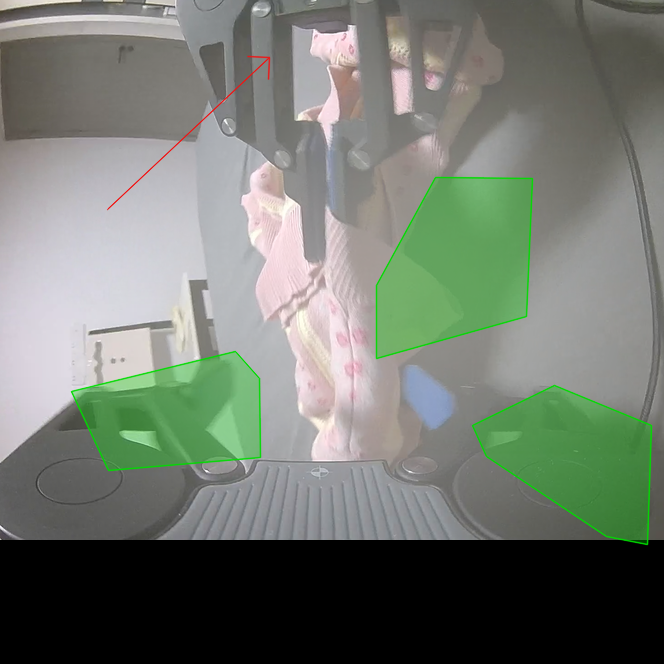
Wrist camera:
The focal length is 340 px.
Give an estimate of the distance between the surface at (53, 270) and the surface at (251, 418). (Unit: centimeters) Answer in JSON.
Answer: {"result_cm": 177}
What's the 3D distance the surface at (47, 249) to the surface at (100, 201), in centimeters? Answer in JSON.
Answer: {"result_cm": 49}
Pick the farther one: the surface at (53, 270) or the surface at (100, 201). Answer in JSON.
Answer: {"result": "surface at (100, 201)"}
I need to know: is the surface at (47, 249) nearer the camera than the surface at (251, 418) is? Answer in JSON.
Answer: {"result": false}
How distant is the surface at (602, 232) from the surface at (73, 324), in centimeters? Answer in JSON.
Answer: {"result_cm": 203}
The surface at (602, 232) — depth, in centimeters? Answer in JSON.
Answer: {"result_cm": 13}
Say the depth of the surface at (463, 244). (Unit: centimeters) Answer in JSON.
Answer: {"result_cm": 21}
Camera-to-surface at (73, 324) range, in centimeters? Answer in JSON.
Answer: {"result_cm": 143}
